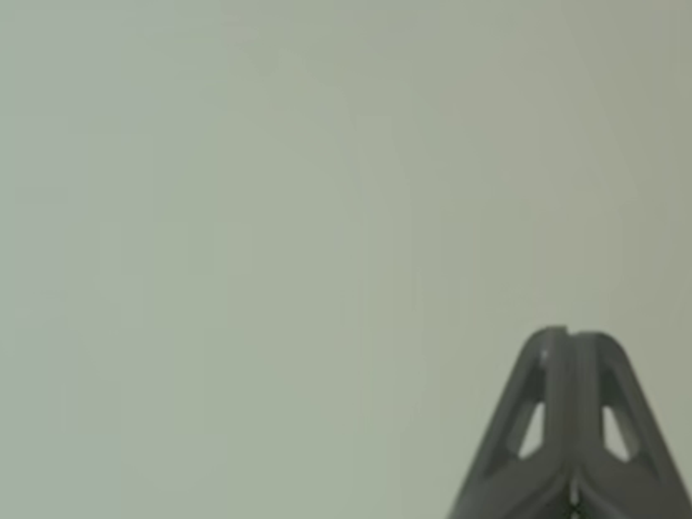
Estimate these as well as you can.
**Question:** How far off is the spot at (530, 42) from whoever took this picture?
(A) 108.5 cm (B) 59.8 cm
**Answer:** B

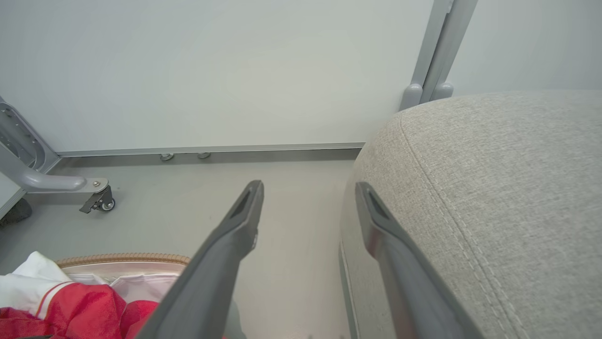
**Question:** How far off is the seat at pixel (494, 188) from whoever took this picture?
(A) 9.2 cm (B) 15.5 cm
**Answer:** B

